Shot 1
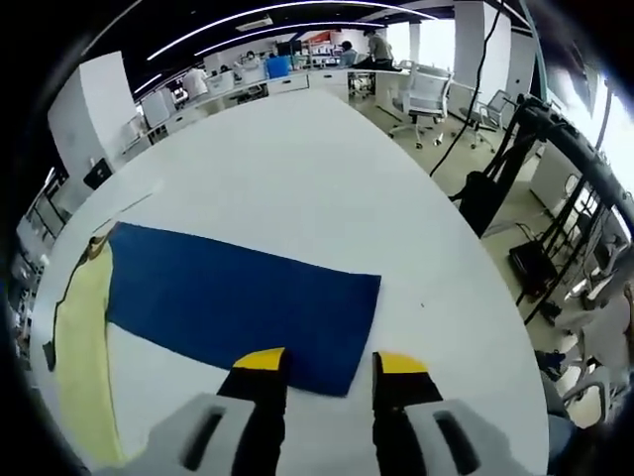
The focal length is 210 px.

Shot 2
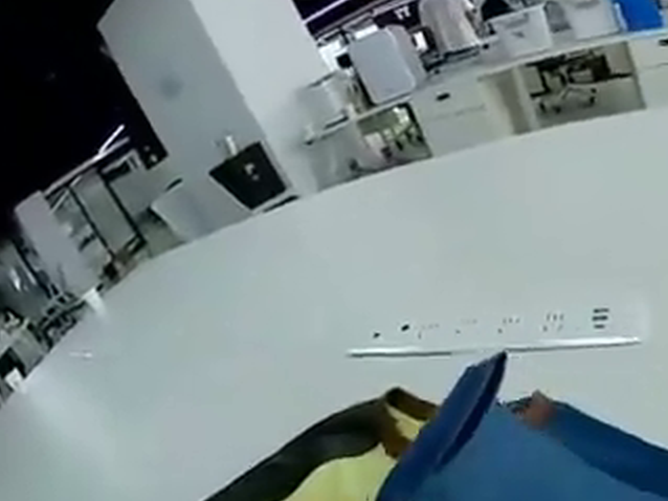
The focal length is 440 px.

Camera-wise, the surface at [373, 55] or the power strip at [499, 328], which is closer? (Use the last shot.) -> The power strip at [499, 328].
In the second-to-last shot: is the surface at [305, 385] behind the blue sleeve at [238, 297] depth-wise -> No.
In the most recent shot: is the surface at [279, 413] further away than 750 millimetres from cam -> No.
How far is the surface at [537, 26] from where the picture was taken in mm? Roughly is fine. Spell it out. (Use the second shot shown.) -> One thousand seven hundred thirty-six millimetres.
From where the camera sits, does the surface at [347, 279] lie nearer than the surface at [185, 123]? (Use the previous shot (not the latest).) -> Yes.
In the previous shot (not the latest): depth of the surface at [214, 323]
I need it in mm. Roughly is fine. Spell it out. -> One hundred forty-one millimetres.
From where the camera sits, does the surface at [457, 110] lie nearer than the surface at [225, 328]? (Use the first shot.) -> No.
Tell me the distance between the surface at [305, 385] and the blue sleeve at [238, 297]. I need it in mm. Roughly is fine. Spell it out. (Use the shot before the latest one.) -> Eighty-five millimetres.
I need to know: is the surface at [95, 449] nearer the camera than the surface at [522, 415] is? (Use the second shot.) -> No.
